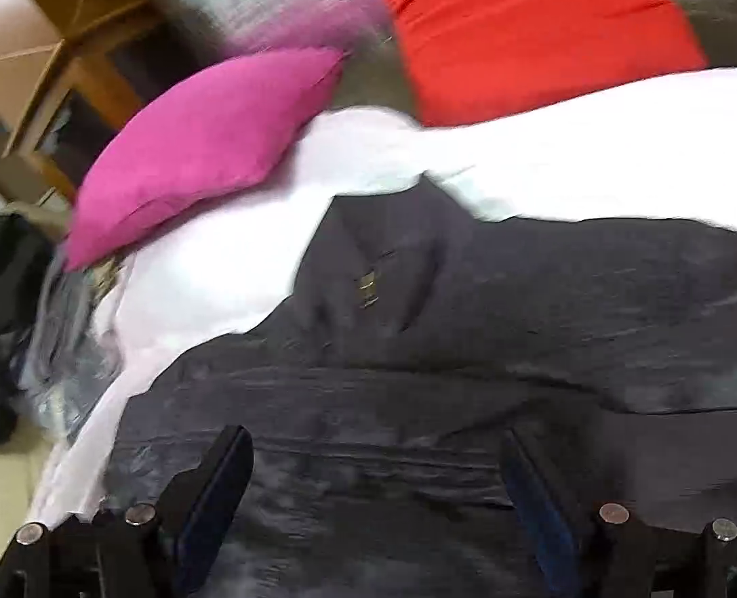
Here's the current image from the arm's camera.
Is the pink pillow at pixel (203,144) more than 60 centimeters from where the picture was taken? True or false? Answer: false
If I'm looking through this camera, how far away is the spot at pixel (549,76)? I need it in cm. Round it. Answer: 39 centimeters
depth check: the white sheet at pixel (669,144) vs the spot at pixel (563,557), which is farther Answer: the white sheet at pixel (669,144)
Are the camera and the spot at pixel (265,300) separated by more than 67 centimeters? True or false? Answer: false
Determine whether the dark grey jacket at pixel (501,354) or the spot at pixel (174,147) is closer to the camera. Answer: the dark grey jacket at pixel (501,354)
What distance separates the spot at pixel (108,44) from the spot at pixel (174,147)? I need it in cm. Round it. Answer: 47 centimeters
